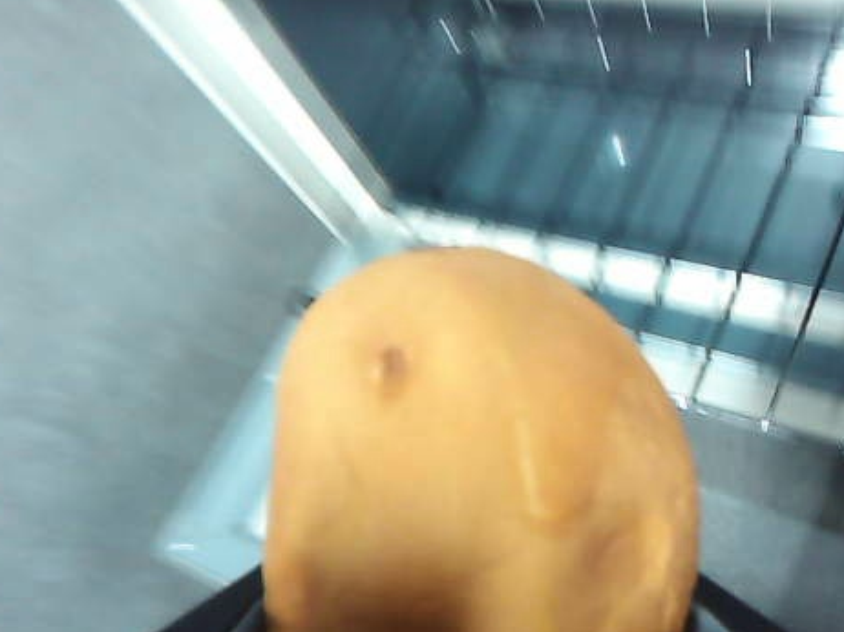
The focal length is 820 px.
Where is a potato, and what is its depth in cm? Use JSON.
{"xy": [481, 550], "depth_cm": 8.8}
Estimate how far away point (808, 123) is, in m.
0.310
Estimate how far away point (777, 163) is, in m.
0.310
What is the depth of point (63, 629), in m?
0.390
